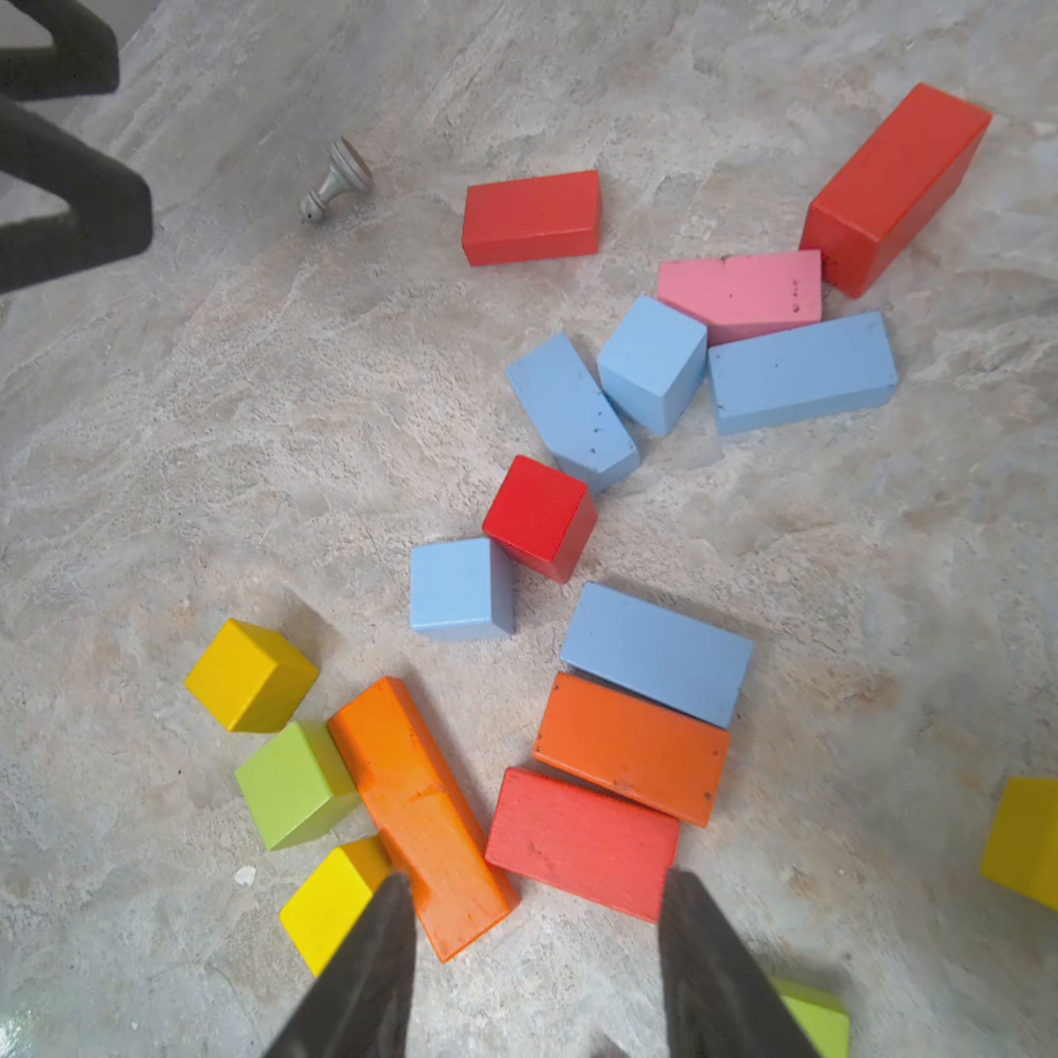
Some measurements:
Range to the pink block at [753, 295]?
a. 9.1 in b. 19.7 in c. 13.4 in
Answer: a. 9.1 in
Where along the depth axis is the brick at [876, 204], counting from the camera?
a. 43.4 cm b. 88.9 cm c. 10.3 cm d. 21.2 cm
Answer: d. 21.2 cm
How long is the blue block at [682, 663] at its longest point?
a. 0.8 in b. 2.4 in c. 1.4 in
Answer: b. 2.4 in
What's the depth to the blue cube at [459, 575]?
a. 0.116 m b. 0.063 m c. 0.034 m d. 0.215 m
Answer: d. 0.215 m
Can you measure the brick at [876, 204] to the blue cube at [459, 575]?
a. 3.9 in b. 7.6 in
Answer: b. 7.6 in
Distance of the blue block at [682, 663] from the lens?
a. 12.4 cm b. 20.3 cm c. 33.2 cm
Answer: b. 20.3 cm
